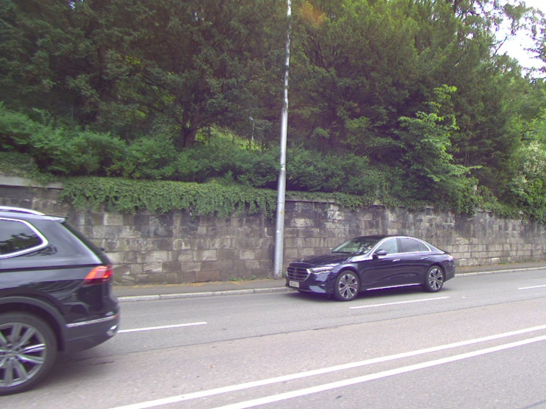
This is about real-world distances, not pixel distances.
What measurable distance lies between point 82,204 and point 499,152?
17.4 m

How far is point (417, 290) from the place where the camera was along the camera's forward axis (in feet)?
34.7

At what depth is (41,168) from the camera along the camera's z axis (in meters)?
10.2

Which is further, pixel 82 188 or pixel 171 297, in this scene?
pixel 82 188

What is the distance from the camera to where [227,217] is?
1222 cm

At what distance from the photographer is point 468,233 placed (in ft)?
59.5

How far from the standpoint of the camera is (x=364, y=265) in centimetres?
992

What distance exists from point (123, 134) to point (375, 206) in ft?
28.5

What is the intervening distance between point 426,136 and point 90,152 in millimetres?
10703

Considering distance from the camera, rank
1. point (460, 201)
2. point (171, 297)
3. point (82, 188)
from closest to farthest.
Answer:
point (171, 297)
point (82, 188)
point (460, 201)

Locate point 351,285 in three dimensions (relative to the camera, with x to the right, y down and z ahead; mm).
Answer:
(1818, 1799, 9585)

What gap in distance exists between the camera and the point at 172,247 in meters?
11.4

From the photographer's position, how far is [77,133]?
10.3m

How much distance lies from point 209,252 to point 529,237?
57.9 feet

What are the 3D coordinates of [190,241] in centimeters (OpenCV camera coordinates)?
(-224, 97, 1163)

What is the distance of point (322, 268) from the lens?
9.91 meters

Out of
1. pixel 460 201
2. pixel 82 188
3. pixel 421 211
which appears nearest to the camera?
pixel 82 188

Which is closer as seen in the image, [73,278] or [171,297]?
[73,278]

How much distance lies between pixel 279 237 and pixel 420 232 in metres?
6.72

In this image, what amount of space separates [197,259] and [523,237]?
17.2 metres

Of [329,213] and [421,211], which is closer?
[329,213]

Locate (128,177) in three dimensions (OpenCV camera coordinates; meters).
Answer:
(-3.61, -0.64, 10.91)

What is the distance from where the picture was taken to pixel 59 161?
10.2 m
